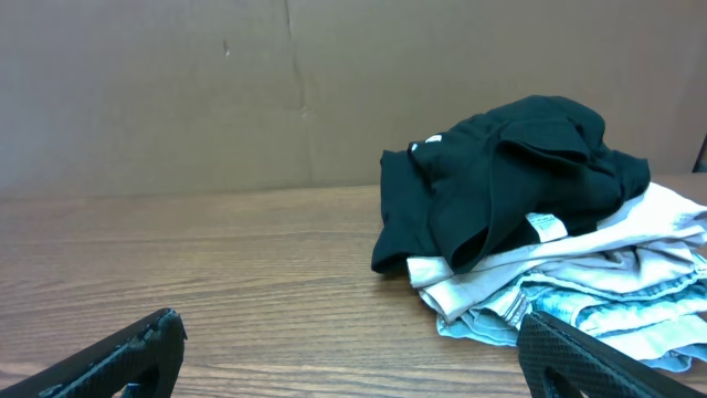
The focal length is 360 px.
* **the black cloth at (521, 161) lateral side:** right
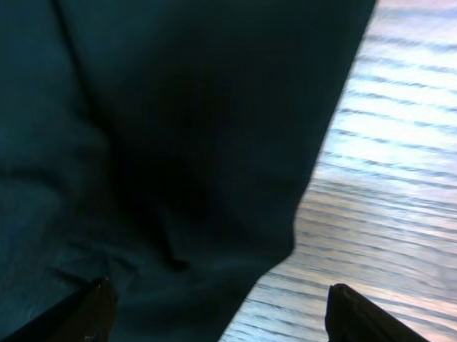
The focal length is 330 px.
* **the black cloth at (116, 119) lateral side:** left
